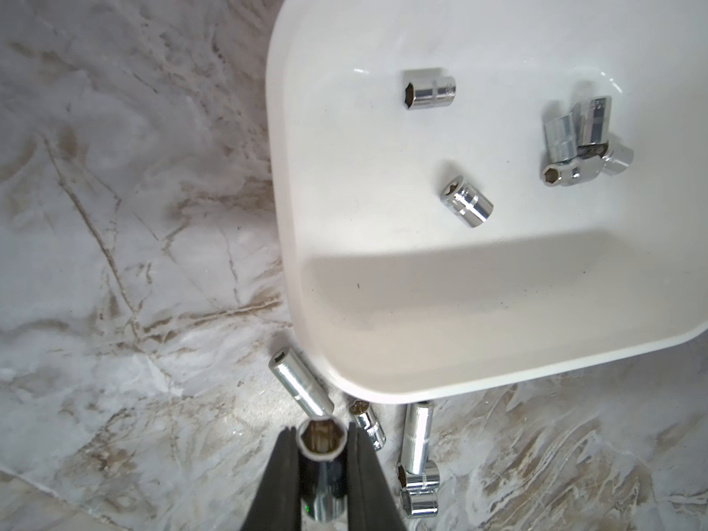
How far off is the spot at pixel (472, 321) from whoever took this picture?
20.1 centimeters
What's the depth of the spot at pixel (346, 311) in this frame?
18.3 centimeters
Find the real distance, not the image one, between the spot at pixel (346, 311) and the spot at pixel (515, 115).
15.1 centimeters
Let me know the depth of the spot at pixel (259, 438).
18.4 centimeters
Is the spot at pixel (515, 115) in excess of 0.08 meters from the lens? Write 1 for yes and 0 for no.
1
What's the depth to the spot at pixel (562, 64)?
19.5 centimeters
